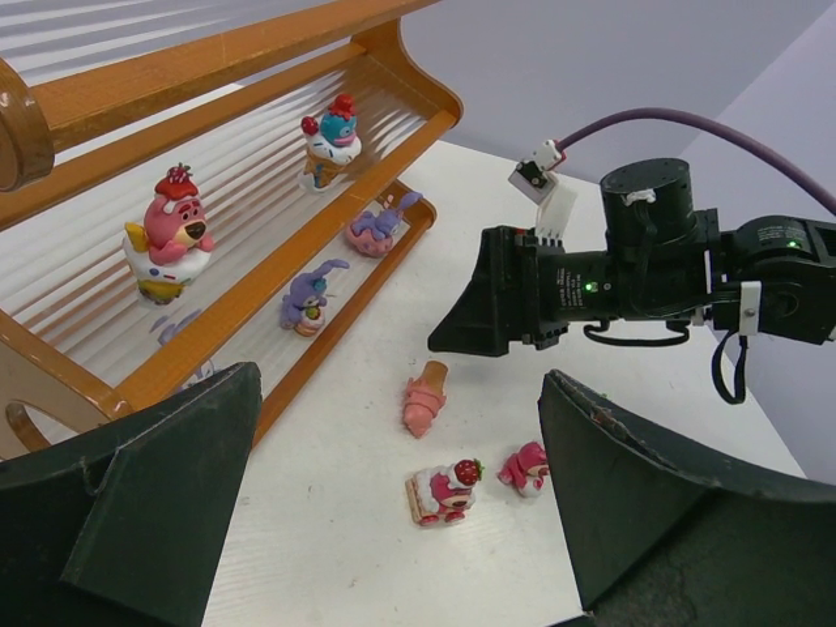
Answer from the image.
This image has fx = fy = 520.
In a horizontally flipped copy of this image, which side of the pink toy at (524, 470) would the purple bunny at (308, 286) be on, right or left?
Answer:
right
From the camera's perspective, if the gripper moves sideways to knock the pink toy at (524, 470) aside, is the gripper side closest to the pink toy at (524, 470) its right or left?
Answer:
right
First claim: the strawberry cake toy at (166, 251) is not nearer the camera than the pink toy at (524, 470). Second claim: the pink toy at (524, 470) is not nearer the camera than the strawberry cake toy at (166, 251). Which is accurate, the first claim or the second claim?
Answer:
the second claim
Suppose the image is mirrored top-to-bottom; is the pink toy at (524, 470) then positioned lower in it than the purple bunny?
Answer:
no
With the origin at the purple bunny and x increasing to the left in the image, is the strawberry cake toy at (166, 251)'s x coordinate positive or negative?
Answer:
positive
Suppose the picture were reflected as in a mirror. Where would the gripper sit relative to the strawberry cake toy at (166, 251), left or right?
Answer:
left
